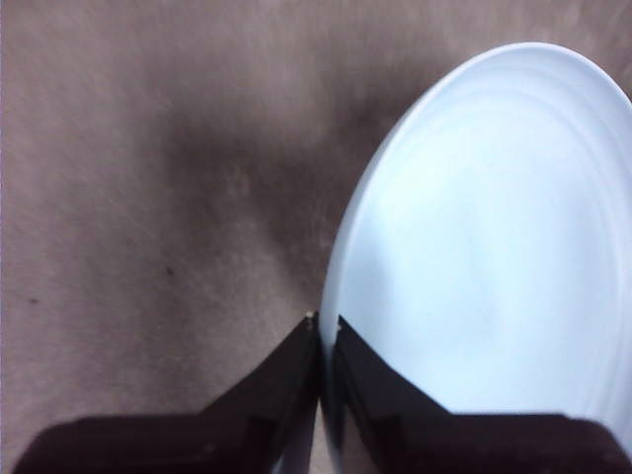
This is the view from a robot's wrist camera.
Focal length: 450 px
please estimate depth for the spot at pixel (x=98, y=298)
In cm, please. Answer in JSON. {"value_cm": 26.4}
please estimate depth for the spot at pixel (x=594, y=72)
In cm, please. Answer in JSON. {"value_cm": 18.0}
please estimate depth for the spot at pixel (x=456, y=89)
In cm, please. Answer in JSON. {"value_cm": 16.5}
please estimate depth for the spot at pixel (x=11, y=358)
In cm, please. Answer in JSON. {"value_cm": 25.0}
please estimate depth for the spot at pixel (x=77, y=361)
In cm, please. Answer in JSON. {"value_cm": 25.4}
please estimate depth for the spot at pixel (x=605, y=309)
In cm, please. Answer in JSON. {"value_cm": 22.5}
